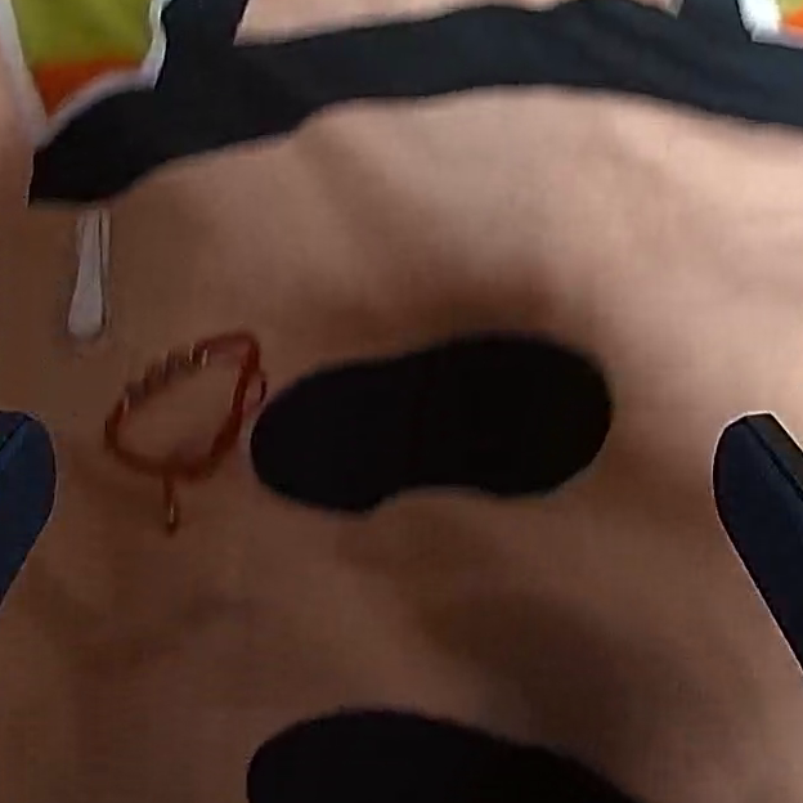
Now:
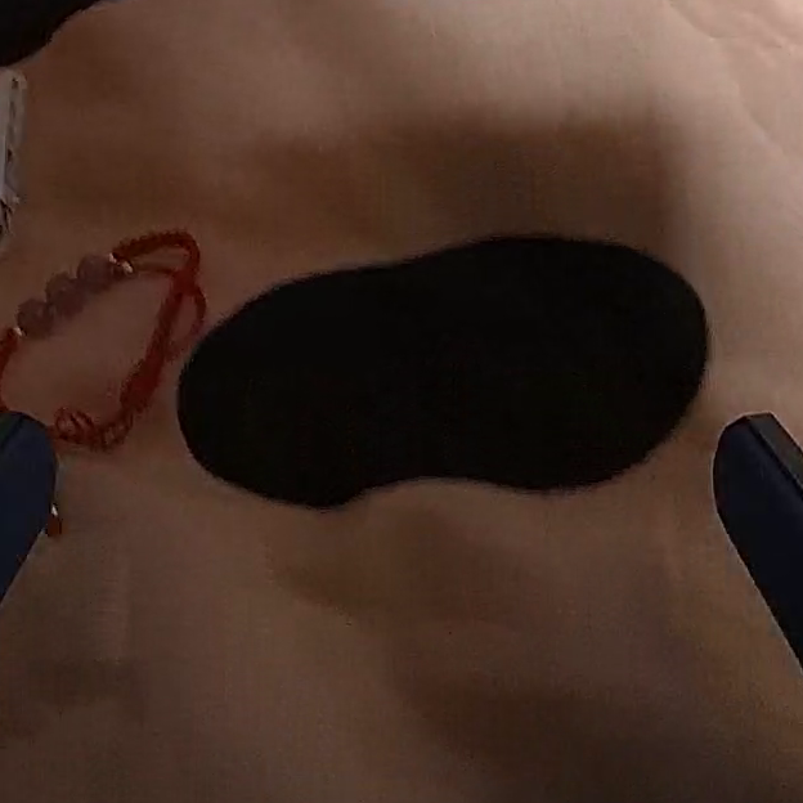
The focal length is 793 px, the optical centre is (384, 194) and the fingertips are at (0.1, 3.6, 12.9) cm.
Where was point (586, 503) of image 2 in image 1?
[535, 501]
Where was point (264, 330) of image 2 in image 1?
[306, 399]
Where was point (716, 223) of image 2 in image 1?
[617, 320]
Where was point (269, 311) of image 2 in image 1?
[310, 388]
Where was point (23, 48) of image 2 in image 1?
[106, 195]
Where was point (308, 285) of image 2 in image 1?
[338, 369]
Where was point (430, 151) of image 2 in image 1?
[421, 274]
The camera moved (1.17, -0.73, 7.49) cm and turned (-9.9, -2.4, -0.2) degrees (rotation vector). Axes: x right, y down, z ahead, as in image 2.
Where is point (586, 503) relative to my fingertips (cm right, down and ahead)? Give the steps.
Same point in image 1: (535, 501)
Lens distortion: noticeable, but triangulation still works here
With the camera's turn undone = (535, 501) rotated by (9.9, 2.4, 0.2) degrees = (561, 354)
Shift in y = 354 − 503 = -149 px
Pixels from centre = 354 − 194 = 160 px
Depth = (focal length × move down − pixels from centre × move ahead) ÷ shift = (793 × (-0.73) − 160 × 7.49) ÷ (-149) = (-578.89 − 1198.4) ÷ (-149) = -1777.29 ÷ (-149) = 11.9 cm
Right of the camera ≈ 3.3 cm
Down from the camera ≈ 5.0 cm
Offset = (right, down, depth) − fingertips = (3.3, 5.0, 11.9) − (0.1, 3.6, 12.9) = (3.2, 1.4, -1.0) cm
Between the fingers? maybe
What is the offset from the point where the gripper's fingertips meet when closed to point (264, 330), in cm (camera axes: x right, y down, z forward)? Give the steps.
Same point in image 1: (306, 399)
Lens distortion: small
With the camera's turn undone = (306, 399) rotated by (9.9, 2.4, 0.2) degrees = (341, 257)
Shift in x = 341 − 264 = 77 px
Pixels from centre = 341 − 384 = -43 px
Depth = (focal length × move right − pixels from centre × move ahead) ÷ shift = (793 × 1.17 − (-43) × 7.49) ÷ 77 = (927.81 − (-322.07)) ÷ 77 = 1249.88 ÷ 77 = 16.2 cm
Right of the camera = (x − centre x) × depth ÷ focal length = (264 − 384) × 16.2 ÷ 793 = -2.5 cm
Down from the camera = (y − centre y) × depth ÷ focal length = (330 − 194) × 16.2 ÷ 793 = 2.8 cm
Offset = (right, down, depth) − fingertips = (-2.5, 2.8, 16.2) − (0.1, 3.6, 12.9) = (-2.6, -0.8, 3.3) cm
Between the fingers? no
